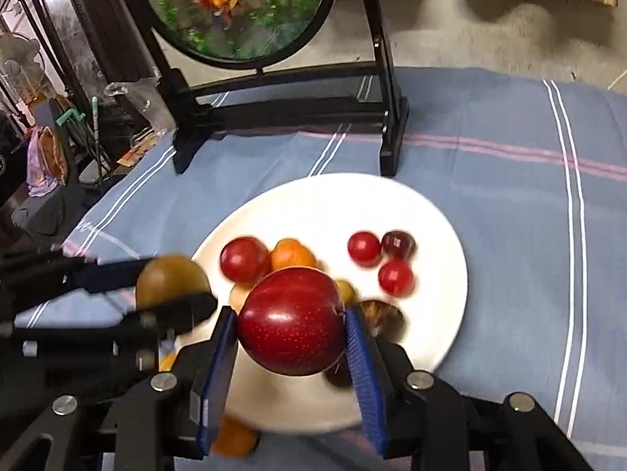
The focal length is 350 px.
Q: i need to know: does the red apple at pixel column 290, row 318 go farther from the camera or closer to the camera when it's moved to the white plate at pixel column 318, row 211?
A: farther
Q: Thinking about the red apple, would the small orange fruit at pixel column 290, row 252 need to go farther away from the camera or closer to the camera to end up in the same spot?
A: closer
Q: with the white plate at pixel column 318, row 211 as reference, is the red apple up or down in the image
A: down
